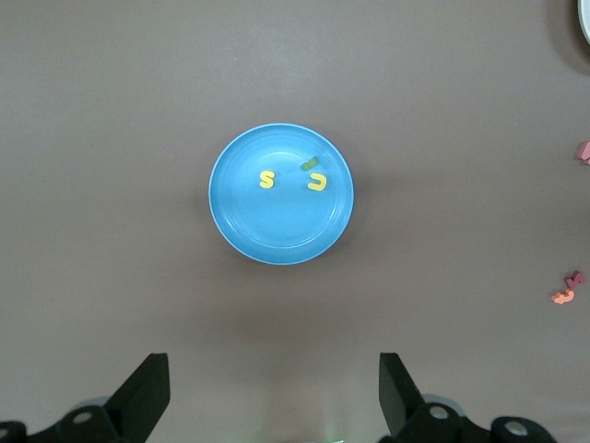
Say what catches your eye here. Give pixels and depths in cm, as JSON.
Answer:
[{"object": "blue plate", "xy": [277, 232], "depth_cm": 51.9}]

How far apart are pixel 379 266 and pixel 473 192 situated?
173 mm

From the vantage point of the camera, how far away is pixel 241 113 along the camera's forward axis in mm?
477

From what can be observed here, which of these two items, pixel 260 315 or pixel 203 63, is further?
pixel 260 315

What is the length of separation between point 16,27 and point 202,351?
0.511 metres

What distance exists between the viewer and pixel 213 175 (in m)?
0.478

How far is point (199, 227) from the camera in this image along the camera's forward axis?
0.522 m

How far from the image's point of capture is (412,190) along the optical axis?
0.513 m

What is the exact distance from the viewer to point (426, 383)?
61.1 cm

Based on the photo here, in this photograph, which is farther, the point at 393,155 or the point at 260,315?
the point at 260,315

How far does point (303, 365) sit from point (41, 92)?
0.550 m

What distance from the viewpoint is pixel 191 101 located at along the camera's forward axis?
1.546ft

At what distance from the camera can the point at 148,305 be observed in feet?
1.827

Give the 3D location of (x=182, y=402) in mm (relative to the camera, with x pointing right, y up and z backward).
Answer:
(-200, -306, -612)

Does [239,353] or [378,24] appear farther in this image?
[239,353]

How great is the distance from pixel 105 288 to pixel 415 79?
21.33 inches

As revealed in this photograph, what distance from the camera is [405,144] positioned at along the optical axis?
0.494 meters

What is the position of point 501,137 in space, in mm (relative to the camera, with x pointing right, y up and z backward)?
(284, 122, -494)
